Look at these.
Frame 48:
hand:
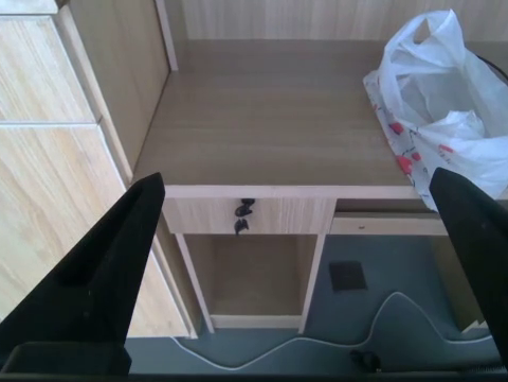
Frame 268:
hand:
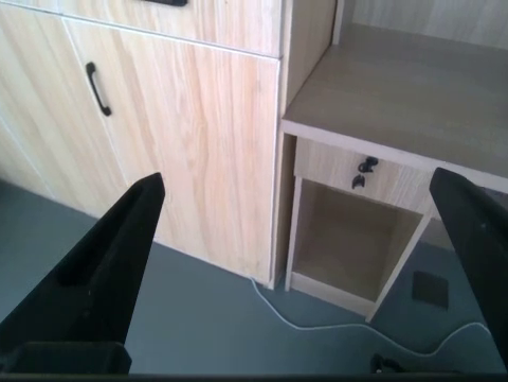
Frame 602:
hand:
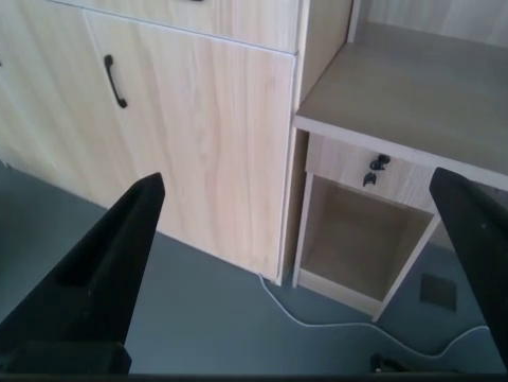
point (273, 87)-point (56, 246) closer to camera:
point (273, 87)
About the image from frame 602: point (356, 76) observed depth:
67.2 cm
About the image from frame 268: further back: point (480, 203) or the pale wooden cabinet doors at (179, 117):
the pale wooden cabinet doors at (179, 117)
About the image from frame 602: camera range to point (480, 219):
9.9 cm
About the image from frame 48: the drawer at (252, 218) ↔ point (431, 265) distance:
79.5 cm
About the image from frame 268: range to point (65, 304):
7.6 cm
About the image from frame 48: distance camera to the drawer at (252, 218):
54.8 cm
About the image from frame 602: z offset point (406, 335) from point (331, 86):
30.2 cm
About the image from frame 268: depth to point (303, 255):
100.7 cm
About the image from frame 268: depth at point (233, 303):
103.9 cm
